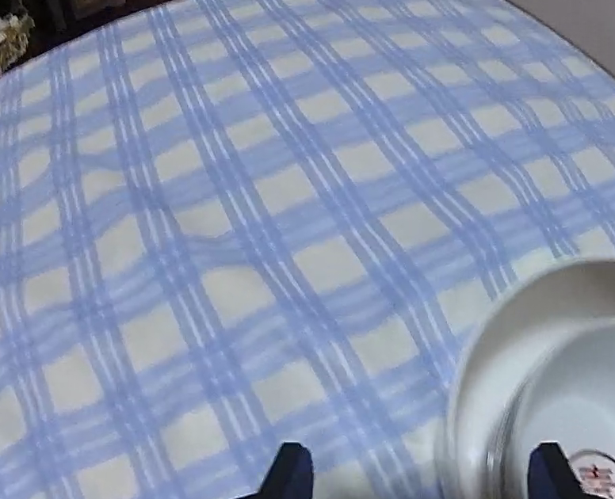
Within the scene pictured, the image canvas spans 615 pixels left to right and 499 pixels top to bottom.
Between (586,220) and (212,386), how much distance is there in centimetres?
23.3

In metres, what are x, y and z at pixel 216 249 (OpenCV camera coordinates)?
(-0.048, -0.001, 0.254)

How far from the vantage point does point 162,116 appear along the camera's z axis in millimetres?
329

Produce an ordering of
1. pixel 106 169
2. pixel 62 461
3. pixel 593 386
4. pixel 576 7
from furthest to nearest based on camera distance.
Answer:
1. pixel 576 7
2. pixel 106 169
3. pixel 62 461
4. pixel 593 386

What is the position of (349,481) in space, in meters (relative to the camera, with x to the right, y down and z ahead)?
(0.015, 0.096, 0.188)

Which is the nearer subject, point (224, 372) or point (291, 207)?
point (224, 372)

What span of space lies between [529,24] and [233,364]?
17.63 inches

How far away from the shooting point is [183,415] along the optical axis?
20.9 cm

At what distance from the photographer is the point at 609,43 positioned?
0.97m

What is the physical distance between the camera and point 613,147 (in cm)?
31.4

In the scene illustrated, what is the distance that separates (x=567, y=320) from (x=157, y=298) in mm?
193

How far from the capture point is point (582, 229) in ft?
0.85

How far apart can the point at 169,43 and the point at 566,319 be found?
0.37m

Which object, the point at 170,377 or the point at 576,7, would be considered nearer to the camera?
the point at 170,377

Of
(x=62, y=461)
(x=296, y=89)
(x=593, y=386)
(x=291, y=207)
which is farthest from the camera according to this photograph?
(x=296, y=89)

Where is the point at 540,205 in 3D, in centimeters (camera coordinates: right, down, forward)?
(13.7, -3.0, 26.9)

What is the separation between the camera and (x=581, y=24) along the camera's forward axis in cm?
103.1

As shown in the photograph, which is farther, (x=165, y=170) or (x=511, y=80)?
(x=511, y=80)

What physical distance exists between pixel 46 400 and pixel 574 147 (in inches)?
14.35

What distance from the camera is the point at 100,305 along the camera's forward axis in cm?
24.0

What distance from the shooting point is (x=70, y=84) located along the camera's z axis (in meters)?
0.37

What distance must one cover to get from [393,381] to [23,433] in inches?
7.50

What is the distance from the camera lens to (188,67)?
14.25 inches
